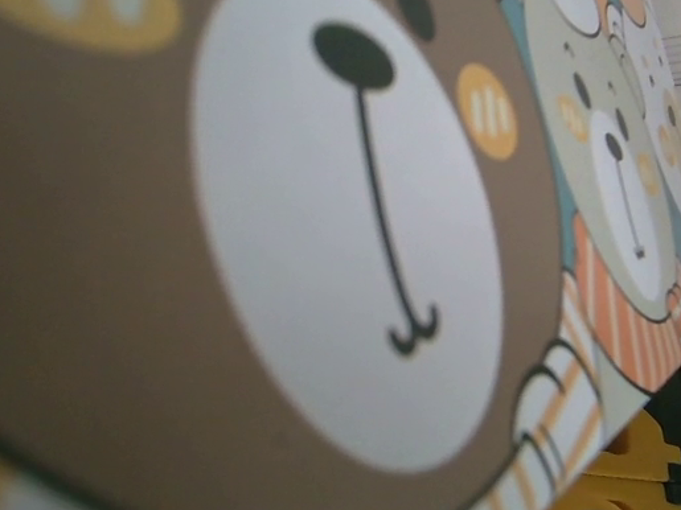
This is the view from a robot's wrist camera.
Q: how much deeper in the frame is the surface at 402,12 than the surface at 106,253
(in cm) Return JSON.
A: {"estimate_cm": 2.1}
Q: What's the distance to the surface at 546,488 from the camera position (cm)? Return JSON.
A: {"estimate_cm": 5.8}
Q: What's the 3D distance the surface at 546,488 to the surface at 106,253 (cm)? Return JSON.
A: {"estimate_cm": 5.2}
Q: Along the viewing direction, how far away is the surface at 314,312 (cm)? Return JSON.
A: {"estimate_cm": 4.5}
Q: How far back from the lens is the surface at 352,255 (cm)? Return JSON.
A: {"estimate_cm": 4.9}
